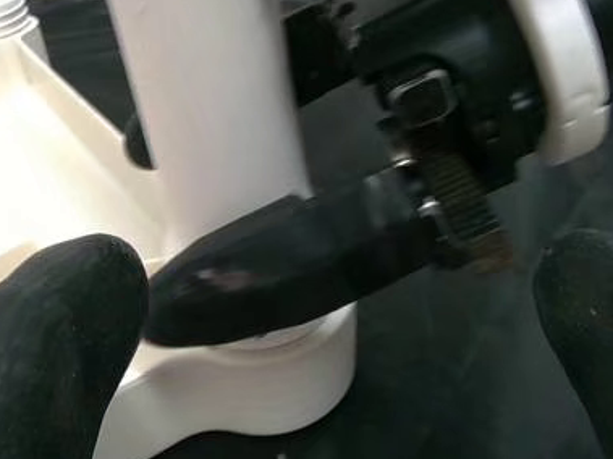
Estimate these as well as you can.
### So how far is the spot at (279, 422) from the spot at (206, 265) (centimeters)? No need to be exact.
9 centimeters.

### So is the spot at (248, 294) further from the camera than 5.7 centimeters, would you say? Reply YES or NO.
YES.

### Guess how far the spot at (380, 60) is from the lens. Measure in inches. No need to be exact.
5 inches.

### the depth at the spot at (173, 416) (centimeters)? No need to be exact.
20 centimeters.

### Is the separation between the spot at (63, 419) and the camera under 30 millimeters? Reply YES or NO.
NO.

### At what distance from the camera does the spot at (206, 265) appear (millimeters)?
132 millimeters.

